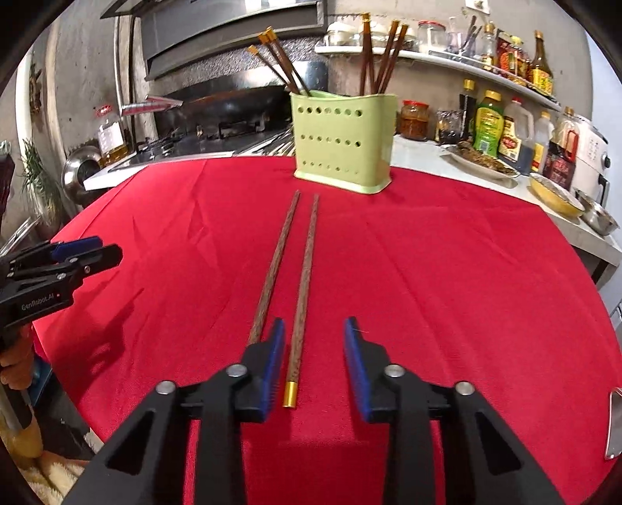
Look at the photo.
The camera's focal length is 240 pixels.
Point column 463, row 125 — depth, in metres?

0.554 m

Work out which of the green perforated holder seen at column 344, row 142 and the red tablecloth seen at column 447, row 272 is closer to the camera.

the red tablecloth

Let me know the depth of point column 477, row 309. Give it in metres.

0.159 m

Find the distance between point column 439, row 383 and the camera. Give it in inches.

4.7 in

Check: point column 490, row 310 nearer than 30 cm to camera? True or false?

true

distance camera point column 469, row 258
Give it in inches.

8.0 in

